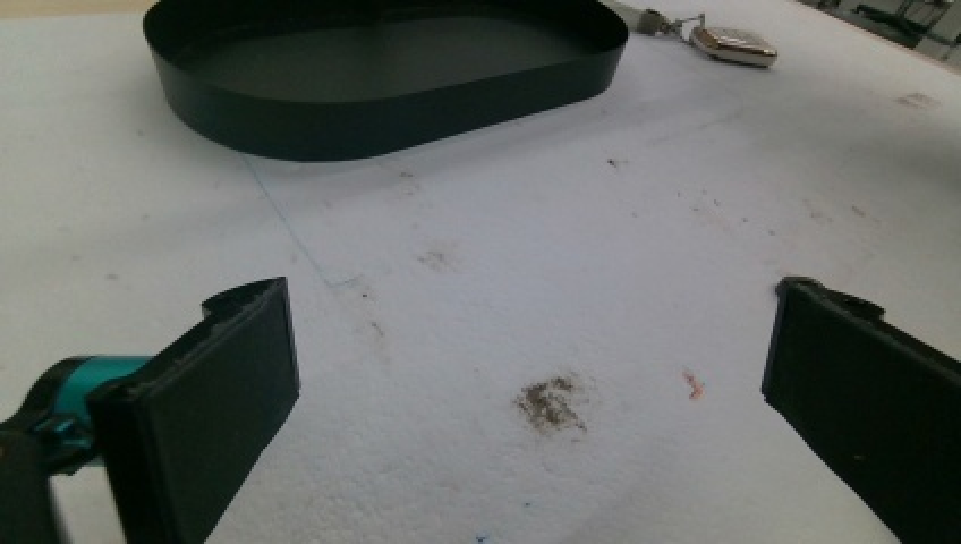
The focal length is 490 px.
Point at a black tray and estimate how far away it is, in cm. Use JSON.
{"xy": [338, 80], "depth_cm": 28.4}
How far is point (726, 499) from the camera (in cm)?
15.1
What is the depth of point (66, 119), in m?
0.224
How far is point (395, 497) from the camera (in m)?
0.136
